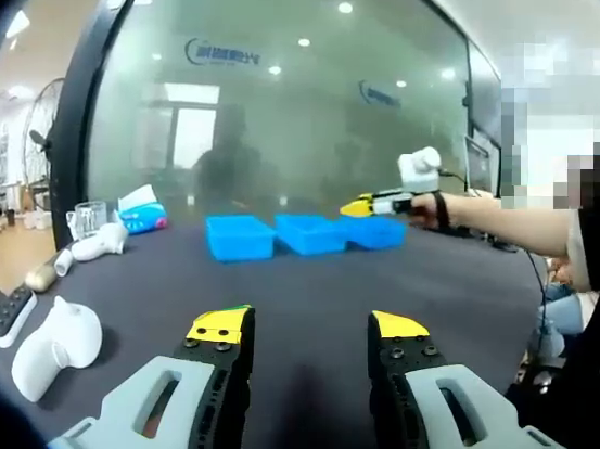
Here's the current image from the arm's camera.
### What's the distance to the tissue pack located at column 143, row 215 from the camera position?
0.471 meters from the camera.

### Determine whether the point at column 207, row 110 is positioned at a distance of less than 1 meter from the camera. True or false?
True.

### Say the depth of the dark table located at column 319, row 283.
Roughly 0.346 meters from the viewpoint.

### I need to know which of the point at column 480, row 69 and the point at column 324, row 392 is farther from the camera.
The more distant is the point at column 480, row 69.

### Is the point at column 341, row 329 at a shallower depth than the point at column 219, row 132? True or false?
True.

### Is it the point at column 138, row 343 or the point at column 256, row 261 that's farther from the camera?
The point at column 256, row 261, it's more distant.

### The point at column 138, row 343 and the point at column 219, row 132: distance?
~0.588 meters

